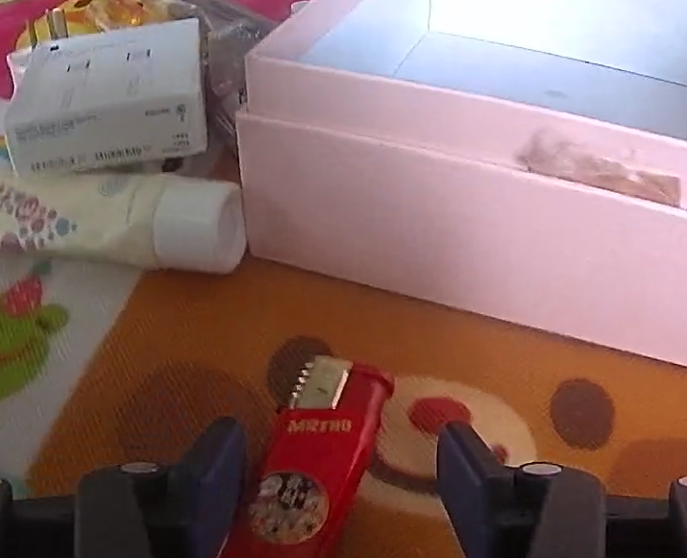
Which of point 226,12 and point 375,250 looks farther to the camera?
point 226,12

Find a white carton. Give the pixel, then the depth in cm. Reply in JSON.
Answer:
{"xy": [110, 98], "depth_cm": 21.7}

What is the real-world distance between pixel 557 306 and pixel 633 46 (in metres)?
0.190

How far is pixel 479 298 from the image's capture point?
200mm

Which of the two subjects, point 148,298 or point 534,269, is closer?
point 534,269

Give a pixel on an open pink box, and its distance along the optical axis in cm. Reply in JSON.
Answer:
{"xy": [569, 216], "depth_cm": 17.2}

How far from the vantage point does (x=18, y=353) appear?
0.192m

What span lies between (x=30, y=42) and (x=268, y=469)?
1.012ft

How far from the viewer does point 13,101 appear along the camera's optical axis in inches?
8.73

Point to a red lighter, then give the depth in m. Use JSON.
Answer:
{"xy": [299, 521], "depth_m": 0.130}

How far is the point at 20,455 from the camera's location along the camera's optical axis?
16.6 centimetres

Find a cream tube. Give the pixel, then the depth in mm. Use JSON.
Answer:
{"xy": [98, 219], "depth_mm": 205}

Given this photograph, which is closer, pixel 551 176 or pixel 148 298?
pixel 551 176

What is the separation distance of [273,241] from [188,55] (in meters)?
0.076

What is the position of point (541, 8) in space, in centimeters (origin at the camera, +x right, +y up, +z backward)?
(9.5, 13.0, -31.8)

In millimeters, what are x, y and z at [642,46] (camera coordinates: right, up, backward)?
(145, 112, -312)

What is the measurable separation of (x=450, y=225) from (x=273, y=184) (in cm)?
5.1

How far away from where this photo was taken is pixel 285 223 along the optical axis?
8.17 inches

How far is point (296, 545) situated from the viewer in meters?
0.125

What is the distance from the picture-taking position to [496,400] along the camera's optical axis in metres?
0.181

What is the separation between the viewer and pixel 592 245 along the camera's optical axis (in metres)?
0.175
